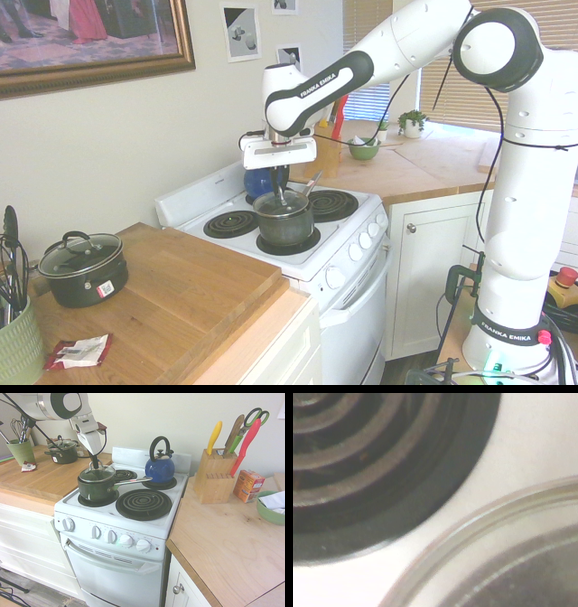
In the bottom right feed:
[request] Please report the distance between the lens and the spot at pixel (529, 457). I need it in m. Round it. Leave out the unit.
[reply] 0.29
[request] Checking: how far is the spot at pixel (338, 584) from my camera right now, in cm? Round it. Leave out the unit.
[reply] 29
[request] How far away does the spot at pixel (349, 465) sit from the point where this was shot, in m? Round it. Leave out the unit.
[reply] 0.29
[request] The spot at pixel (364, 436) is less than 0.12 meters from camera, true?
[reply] no
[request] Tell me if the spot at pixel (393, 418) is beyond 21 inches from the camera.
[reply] no
